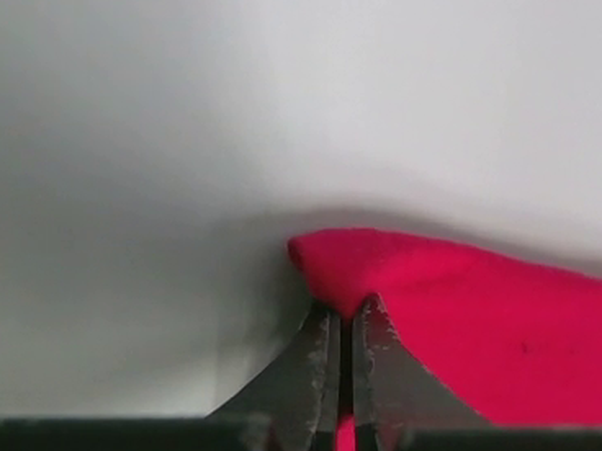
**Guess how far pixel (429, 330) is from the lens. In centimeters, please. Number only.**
17.0

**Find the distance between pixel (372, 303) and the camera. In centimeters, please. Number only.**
13.6

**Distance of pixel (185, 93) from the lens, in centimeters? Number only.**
11.8

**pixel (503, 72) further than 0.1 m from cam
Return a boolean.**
True

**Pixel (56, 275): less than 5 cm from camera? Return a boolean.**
False

